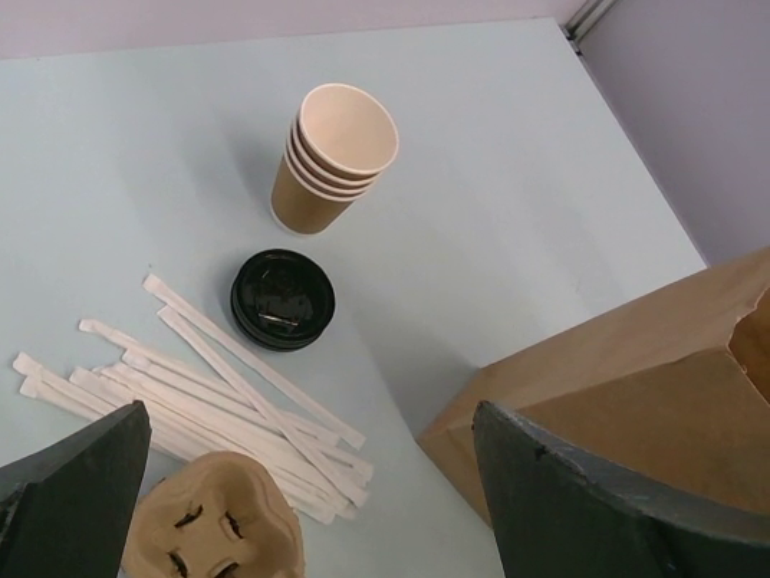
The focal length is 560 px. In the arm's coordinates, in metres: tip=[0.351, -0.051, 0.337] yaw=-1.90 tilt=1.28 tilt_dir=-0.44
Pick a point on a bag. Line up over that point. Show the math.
Bag: at (657, 384)
Spot straight below the gripper: (188, 512)
Error right in the image: about 0.219 m
Error up in the image: about 0.052 m
Image right, in the arm's axes = (cos(yaw), sin(yaw)) = (cos(-1.90), sin(-1.90)) = (-0.323, -0.946)
Image up, in the arm's axes = (-sin(yaw), cos(yaw)) = (0.946, -0.323)
Move = error right * image right + error up * image up = 0.219 * (-0.323, -0.946) + 0.052 * (0.946, -0.323) = (-0.022, -0.224) m
New position = tip + move = (0.351, -0.051) + (-0.022, -0.224) = (0.329, -0.275) m
Distance to move = sqrt((-0.022)^2 + (-0.224)^2) = 0.225 m
Already lined up (within 0.02 m)? 0.225 >= 0.02, so no
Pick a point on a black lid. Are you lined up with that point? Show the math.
Black lid: at (283, 298)
Spot straight below the gripper: (188, 512)
Error right in the image: about 0.076 m
Error up in the image: about 0.193 m
Image right, in the arm's axes = (cos(yaw), sin(yaw)) = (cos(-1.90), sin(-1.90)) = (-0.323, -0.946)
Image up, in the arm's axes = (-sin(yaw), cos(yaw)) = (0.946, -0.323)
Move = error right * image right + error up * image up = 0.076 * (-0.323, -0.946) + 0.193 * (0.946, -0.323) = (0.158, -0.134) m
New position = tip + move = (0.351, -0.051) + (0.158, -0.134) = (0.509, -0.185) m
Distance to move = sqrt(0.158^2 + (-0.134)^2) = 0.207 m
Lined up (within 0.02 m)? 0.207 >= 0.02, so no
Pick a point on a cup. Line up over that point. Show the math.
Cup: at (346, 130)
Spot straight below the gripper: (188, 512)
Error right in the image: about 0.099 m
Error up in the image: about 0.300 m
Image right, in the arm's axes = (cos(yaw), sin(yaw)) = (cos(-1.90), sin(-1.90)) = (-0.323, -0.946)
Image up, in the arm's axes = (-sin(yaw), cos(yaw)) = (0.946, -0.323)
Move = error right * image right + error up * image up = 0.099 * (-0.323, -0.946) + 0.300 * (0.946, -0.323) = (0.252, -0.191) m
New position = tip + move = (0.351, -0.051) + (0.252, -0.191) = (0.603, -0.242) m
Distance to move = sqrt(0.252^2 + (-0.191)^2) = 0.316 m
Already lined up (within 0.02 m)? 0.316 >= 0.02, so no
